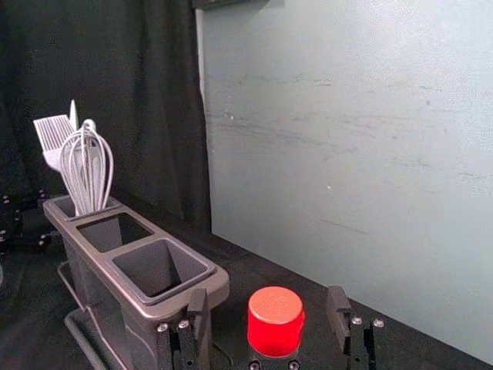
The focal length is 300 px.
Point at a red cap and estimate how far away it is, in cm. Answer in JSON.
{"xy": [276, 315], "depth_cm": 13.3}
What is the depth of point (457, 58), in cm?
51.5
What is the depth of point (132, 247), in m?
0.228
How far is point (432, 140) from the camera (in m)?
0.571
